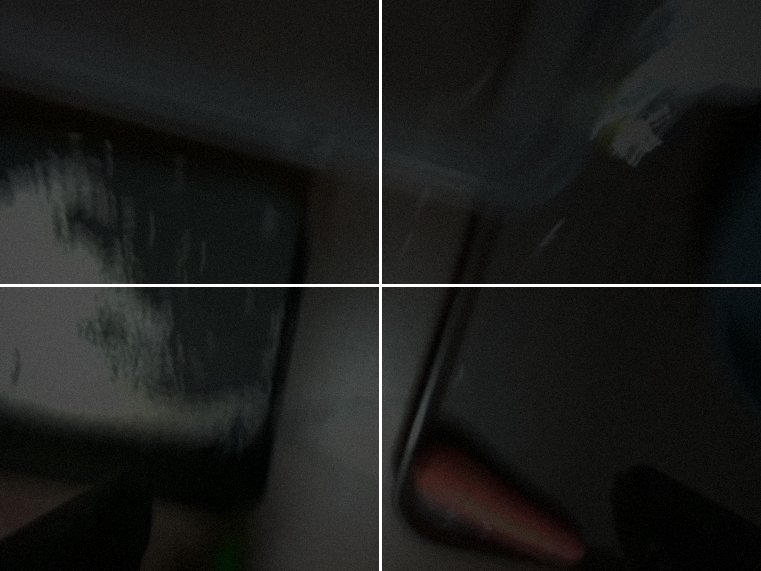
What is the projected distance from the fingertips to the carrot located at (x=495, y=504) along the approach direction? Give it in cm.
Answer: Something like 16.8 cm.
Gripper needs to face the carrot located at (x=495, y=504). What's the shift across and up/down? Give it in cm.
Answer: Just 6.7 cm to the right and 17.7 cm down.
